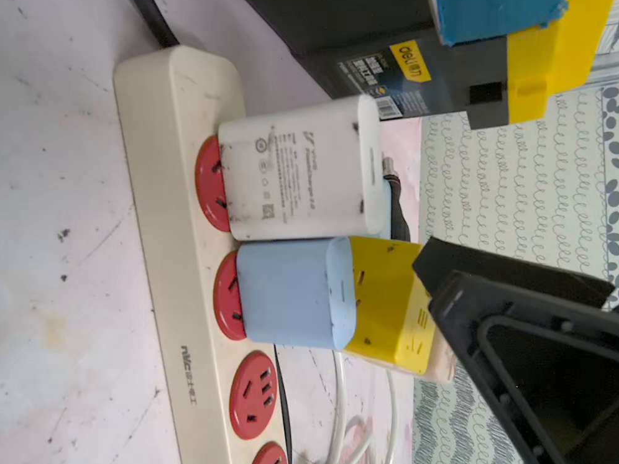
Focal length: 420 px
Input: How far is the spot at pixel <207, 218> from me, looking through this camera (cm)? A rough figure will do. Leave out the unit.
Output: 17
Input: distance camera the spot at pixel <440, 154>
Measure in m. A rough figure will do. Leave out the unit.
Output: 0.77
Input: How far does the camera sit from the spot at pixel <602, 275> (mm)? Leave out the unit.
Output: 621
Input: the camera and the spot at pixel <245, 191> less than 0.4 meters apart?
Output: yes
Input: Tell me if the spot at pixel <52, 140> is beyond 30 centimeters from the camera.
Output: no
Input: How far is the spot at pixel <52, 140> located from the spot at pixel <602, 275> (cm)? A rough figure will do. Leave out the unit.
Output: 71
